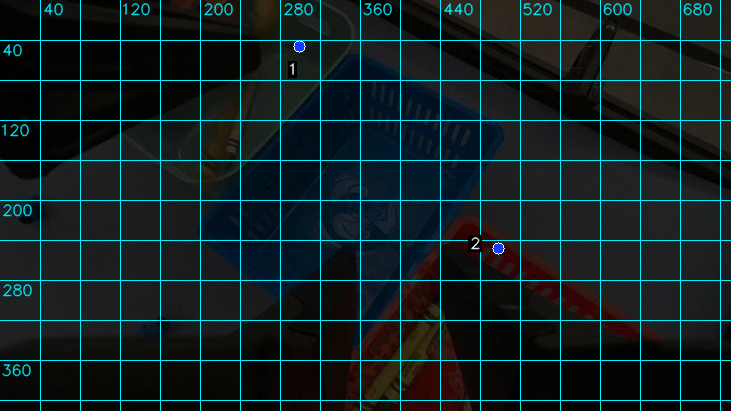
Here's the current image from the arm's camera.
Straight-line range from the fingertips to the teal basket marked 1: twenty-five centimetres.
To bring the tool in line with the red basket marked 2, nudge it right.
